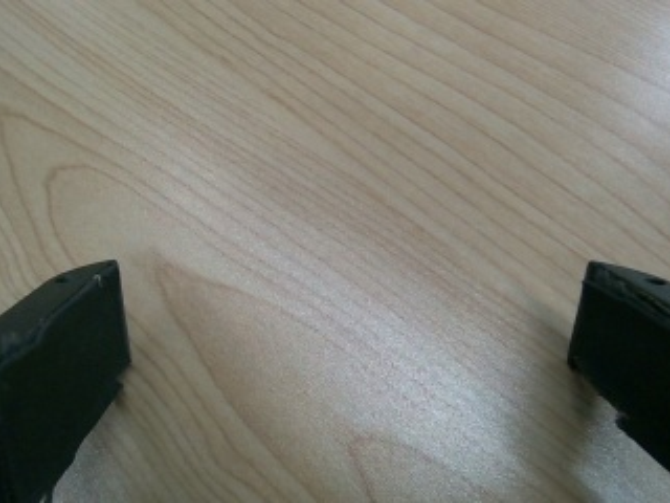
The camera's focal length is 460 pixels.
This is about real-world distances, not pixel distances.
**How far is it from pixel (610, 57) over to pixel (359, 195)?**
I'd say 9.3 centimetres.

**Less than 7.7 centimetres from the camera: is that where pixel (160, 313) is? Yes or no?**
No.

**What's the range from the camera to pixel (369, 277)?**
Somewhere near 10.6 centimetres.

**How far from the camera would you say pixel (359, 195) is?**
That's 11.6 centimetres.

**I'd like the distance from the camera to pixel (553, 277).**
Roughly 10.8 centimetres.

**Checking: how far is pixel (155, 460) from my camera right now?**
Somewhere near 8.6 centimetres.

